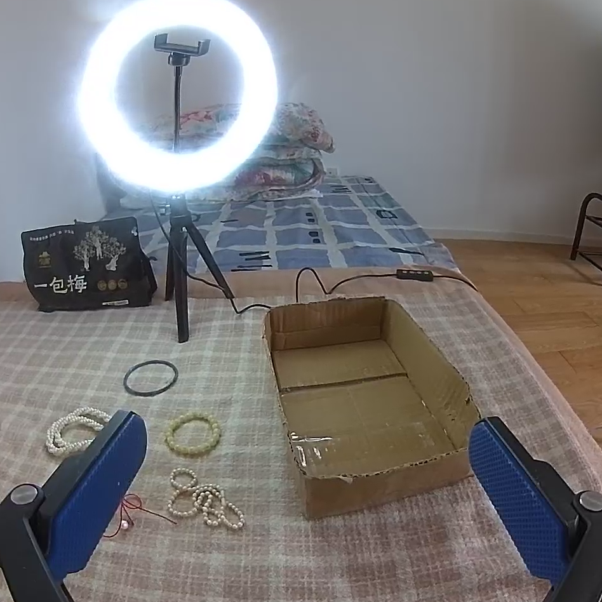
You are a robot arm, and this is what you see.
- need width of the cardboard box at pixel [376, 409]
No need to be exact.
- About 19 cm across.
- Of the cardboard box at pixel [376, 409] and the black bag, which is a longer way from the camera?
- The black bag is deeper.
